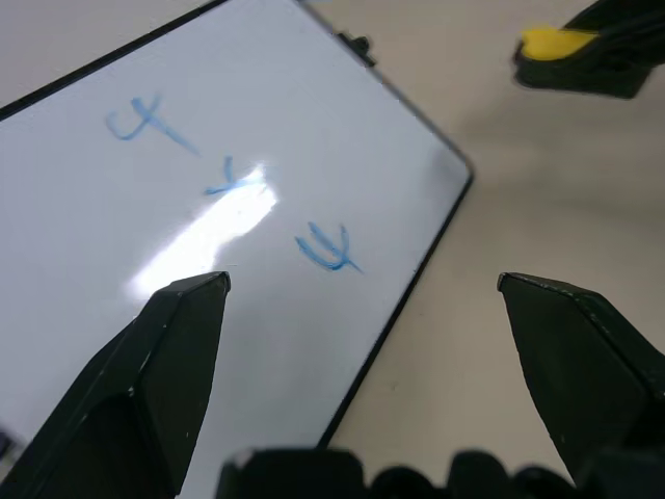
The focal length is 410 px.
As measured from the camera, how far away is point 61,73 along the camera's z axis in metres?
0.18

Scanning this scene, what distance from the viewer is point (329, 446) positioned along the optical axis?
0.17 metres

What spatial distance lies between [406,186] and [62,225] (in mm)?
174

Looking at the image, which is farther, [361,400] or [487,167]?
[487,167]

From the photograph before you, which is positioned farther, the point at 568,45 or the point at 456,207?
the point at 456,207

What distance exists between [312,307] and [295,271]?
0.02 metres

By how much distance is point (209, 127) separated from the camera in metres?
0.20

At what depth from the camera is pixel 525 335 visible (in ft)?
0.30

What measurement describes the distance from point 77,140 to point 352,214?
0.13 metres

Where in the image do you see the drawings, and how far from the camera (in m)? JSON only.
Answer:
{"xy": [230, 182], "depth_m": 0.196}

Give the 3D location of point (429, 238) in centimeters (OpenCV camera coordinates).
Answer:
(5.6, -0.8, 23.7)

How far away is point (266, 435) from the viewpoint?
0.534ft

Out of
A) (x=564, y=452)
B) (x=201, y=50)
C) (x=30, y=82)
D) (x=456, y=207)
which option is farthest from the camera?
(x=456, y=207)

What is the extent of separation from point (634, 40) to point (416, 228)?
132mm

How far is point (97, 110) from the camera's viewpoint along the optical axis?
18.2 cm

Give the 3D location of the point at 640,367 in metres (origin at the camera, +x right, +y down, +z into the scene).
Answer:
(0.046, 0.017, 0.061)

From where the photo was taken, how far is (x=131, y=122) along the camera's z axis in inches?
7.34

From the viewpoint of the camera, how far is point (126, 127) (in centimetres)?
18.4
